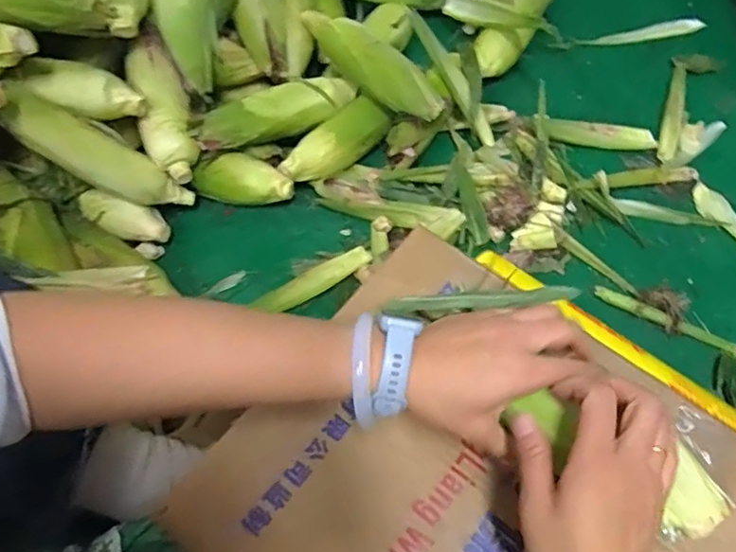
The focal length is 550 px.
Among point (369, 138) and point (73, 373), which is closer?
point (73, 373)

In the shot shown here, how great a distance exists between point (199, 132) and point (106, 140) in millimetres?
101

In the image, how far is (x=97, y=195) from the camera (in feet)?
2.393

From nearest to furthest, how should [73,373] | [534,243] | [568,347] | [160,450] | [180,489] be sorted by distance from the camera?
[73,373]
[568,347]
[180,489]
[160,450]
[534,243]

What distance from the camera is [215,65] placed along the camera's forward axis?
76.5cm

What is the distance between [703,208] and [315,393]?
24.38 inches

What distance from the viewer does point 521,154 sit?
2.508 ft

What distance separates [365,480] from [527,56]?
0.718 metres

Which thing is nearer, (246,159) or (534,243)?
(534,243)

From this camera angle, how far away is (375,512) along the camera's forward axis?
0.380 metres

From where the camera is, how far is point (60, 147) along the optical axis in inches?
26.50

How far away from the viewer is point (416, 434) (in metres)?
0.399

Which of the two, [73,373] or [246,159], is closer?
[73,373]

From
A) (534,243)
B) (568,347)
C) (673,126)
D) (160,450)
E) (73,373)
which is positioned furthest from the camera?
(673,126)

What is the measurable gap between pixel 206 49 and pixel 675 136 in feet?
2.100

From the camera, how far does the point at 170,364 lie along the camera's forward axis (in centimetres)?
30.9

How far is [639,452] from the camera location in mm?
291

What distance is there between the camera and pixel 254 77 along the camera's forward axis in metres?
0.774

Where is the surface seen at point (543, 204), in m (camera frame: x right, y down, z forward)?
(0.234, -0.095, 0.709)

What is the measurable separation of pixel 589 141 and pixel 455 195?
0.706 feet

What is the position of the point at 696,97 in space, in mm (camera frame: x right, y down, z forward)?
(500, -272, 785)

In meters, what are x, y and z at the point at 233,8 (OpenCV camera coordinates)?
(-0.166, -0.343, 0.760)

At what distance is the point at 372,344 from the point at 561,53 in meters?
0.714
